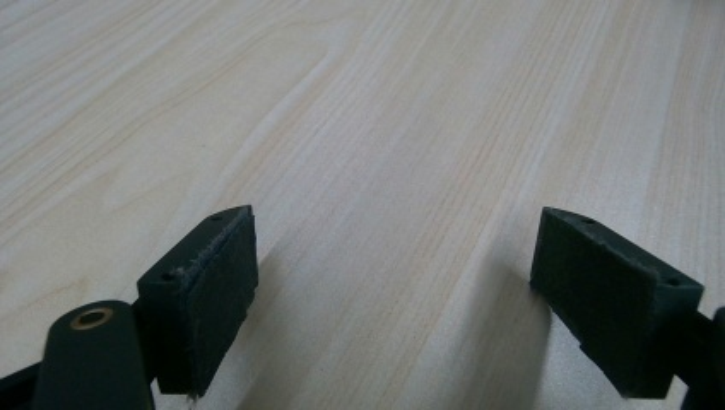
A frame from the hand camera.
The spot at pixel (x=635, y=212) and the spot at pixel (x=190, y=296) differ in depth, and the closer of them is the spot at pixel (x=190, y=296).
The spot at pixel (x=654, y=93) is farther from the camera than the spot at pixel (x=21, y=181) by 2 centimetres.
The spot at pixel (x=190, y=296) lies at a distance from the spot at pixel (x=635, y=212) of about 13 centimetres.
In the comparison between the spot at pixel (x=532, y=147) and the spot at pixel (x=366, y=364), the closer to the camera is the spot at pixel (x=366, y=364).
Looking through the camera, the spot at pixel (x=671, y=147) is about 13 centimetres away.
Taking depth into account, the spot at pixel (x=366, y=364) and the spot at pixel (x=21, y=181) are 12 centimetres apart.
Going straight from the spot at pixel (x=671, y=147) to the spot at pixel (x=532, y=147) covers 5 centimetres.
